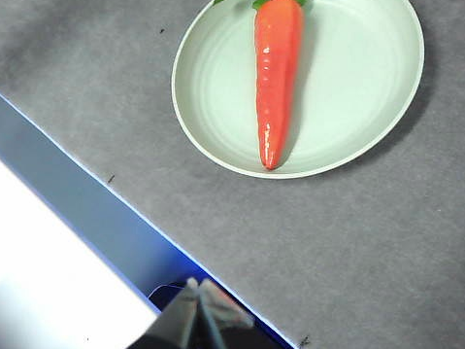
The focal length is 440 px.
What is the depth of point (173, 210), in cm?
37.3
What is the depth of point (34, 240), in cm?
40.8
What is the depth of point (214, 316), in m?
0.11
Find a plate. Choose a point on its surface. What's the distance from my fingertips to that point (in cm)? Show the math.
Where the fingertips would meet: at (199, 294), depth: about 13.4 cm
Plate: at (348, 86), depth: about 35.4 cm
Forward = object depth - fingertip depth = 35.4 - 13.4 = 22.0 cm
Right of the fingertips: about 11.9 cm
Down from the fingertips: about -12.5 cm
Straight-line distance = sqrt(forward^2 + right^2 + down^2) = sqrt(22.0^2 + 11.9^2 + (-12.5)^2) = 28.0 cm
